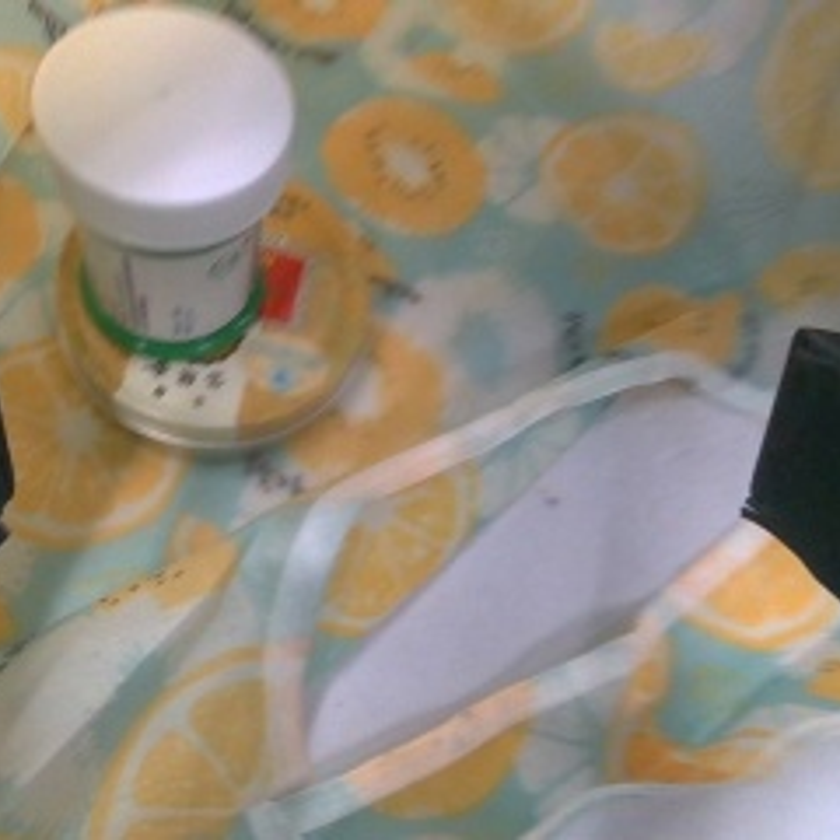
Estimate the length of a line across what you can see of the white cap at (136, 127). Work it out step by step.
Physical span ~ 4.0 cm
Edge pixels: (36, 127), (292, 127)
Span in the image = 292 - 36 = 256 px
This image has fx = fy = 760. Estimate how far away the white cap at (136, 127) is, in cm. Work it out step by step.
Depth = focal length * physical span / span in the image = 760 * 4.0 / 256 = 11.9 cm
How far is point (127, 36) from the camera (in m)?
0.13
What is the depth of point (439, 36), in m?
0.24
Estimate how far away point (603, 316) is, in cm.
21.0
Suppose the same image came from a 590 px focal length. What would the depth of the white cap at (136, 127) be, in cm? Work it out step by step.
Depth = focal length * physical span / span in the image = 590 * 4.0 / 256 = 9.2 cm
